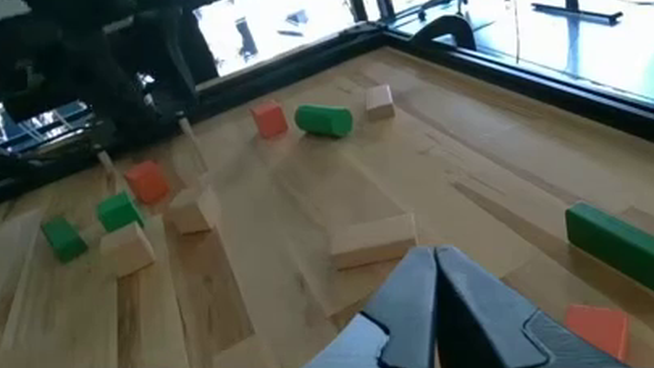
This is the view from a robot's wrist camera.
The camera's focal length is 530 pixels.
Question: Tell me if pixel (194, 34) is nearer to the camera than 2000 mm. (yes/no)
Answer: yes

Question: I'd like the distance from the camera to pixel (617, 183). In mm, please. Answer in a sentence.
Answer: Looking through the camera, pixel (617, 183) is about 351 mm away.

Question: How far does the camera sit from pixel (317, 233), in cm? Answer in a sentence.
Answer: The estimated depth of pixel (317, 233) from the camera is 41.9 cm.

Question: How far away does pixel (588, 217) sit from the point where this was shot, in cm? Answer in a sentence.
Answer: From the lens, pixel (588, 217) is about 29.6 cm away.

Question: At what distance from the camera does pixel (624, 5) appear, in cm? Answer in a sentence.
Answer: From the viewpoint of this photo, pixel (624, 5) is 313.6 cm away.

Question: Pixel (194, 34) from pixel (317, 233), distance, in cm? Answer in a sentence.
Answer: The vector from pixel (194, 34) to pixel (317, 233) has a length of 80.2 cm.

